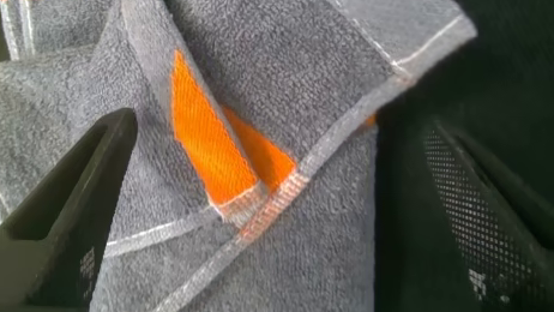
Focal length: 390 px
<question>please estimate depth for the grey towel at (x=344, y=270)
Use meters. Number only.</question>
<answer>0.152</answer>
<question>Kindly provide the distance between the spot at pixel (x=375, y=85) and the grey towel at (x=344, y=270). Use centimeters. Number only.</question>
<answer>7.2</answer>
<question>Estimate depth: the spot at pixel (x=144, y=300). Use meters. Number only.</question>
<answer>0.149</answer>
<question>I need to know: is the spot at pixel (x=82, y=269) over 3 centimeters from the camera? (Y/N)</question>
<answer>Y</answer>
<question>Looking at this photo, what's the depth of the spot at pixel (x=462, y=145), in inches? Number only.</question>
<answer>4.3</answer>
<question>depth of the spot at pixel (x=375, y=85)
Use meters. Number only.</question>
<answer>0.121</answer>
